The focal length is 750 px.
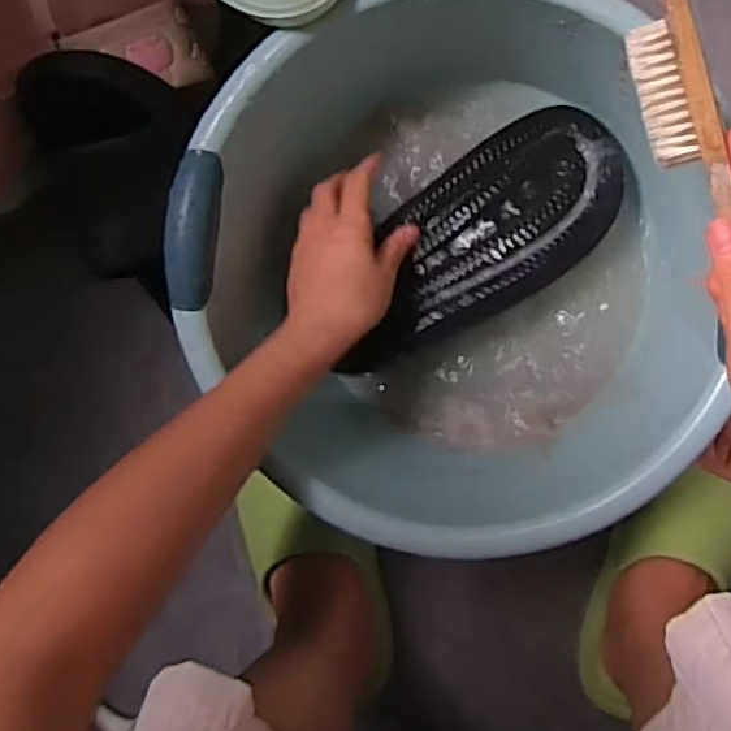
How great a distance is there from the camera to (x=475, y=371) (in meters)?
0.611

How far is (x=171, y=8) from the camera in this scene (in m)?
0.524

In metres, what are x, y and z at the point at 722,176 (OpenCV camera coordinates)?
(0.173, -0.092, 0.334)

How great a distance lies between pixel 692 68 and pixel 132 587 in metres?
0.355

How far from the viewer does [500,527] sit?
49.5 centimetres

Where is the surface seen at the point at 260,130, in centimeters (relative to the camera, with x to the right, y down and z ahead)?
(-6.8, -16.3, 50.4)

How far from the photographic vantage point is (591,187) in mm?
528

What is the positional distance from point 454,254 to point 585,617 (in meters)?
0.319

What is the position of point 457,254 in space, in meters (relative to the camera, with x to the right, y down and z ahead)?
(0.072, -0.088, 0.558)

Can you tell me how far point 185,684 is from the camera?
0.331 meters

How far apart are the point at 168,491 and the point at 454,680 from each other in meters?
0.374

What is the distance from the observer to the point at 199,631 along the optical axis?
2.280 feet

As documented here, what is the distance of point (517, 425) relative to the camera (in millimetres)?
593

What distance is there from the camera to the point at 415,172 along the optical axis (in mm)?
598

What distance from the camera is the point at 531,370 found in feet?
1.972

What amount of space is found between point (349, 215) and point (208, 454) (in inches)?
7.66
